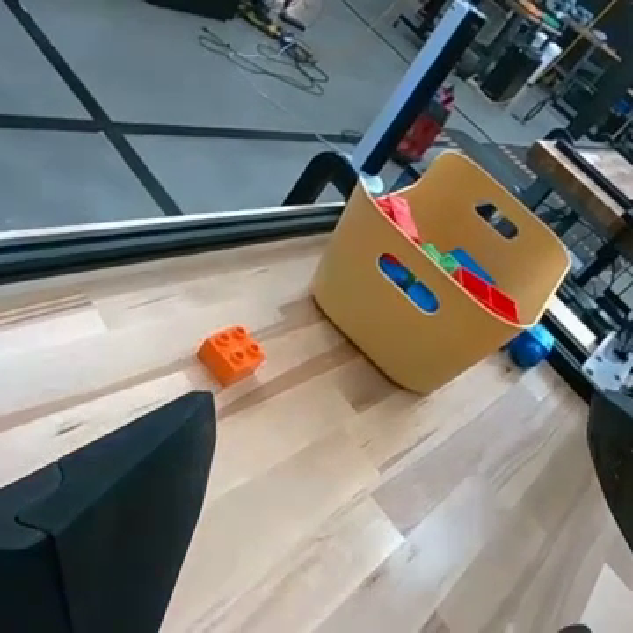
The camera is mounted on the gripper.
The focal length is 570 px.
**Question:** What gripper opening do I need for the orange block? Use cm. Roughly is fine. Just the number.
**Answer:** 4

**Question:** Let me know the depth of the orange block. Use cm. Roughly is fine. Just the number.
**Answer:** 39

